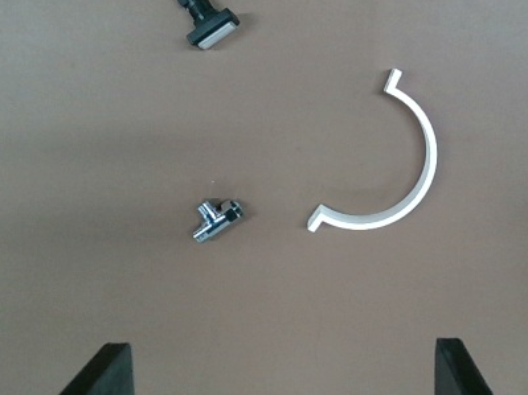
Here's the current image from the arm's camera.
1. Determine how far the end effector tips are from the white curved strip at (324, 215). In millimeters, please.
393 mm
